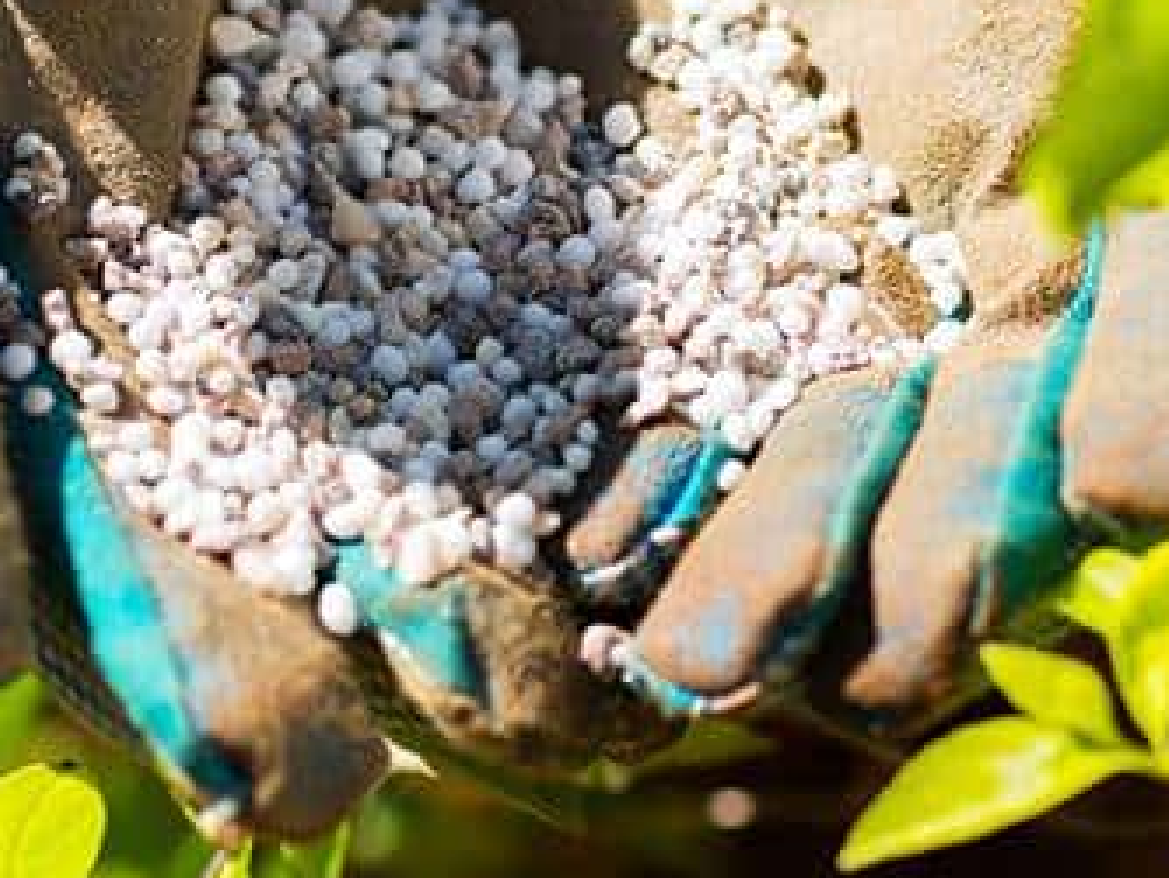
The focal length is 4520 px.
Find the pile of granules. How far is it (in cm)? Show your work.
Location: (463, 274)
Endpoints: (1, 365), (897, 190)
Size in pixels = √((897 − 1)² + (365 − 190)²) = 913 px
Actual size ≈ 11.0 cm
Distance from the camera = focal length × actual size ÷ size in pixels = 4520 × 11.0 ÷ 913 = 54.5 cm
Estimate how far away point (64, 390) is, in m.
0.51
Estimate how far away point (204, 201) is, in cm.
54.8
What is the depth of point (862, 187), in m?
0.55
